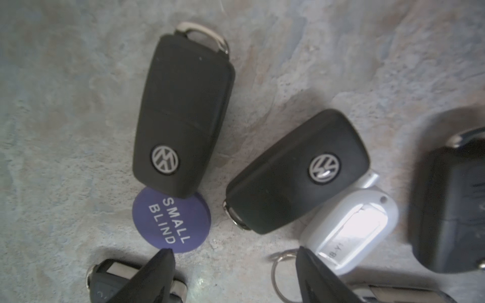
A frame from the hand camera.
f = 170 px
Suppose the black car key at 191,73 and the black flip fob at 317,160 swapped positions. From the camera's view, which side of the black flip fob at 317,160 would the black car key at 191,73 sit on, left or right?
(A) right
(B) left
(A)

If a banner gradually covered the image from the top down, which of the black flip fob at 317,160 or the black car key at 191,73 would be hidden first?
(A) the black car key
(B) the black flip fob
(A)

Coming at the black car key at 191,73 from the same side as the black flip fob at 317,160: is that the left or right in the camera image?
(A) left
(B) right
(B)

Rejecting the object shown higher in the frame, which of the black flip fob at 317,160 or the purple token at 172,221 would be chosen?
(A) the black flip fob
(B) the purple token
(B)

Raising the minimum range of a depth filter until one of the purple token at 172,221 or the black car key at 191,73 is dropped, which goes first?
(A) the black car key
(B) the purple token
(A)

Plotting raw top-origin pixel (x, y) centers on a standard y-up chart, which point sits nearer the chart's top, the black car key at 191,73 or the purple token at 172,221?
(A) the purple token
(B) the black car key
(A)

